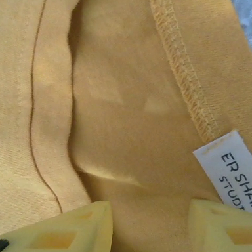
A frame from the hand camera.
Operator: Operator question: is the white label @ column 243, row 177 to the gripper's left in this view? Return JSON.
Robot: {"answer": false}
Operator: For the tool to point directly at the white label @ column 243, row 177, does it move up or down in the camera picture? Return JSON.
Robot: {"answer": "up"}
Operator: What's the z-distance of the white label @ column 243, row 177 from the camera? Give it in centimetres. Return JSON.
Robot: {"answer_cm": 8.3}
